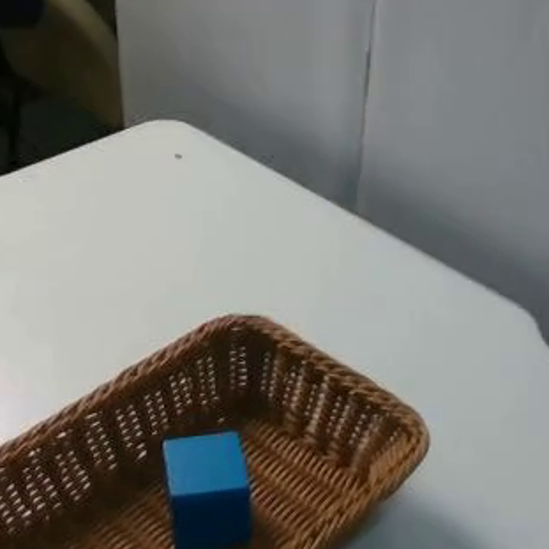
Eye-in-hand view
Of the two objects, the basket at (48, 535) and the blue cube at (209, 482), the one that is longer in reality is the basket.
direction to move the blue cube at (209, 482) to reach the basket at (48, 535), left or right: left
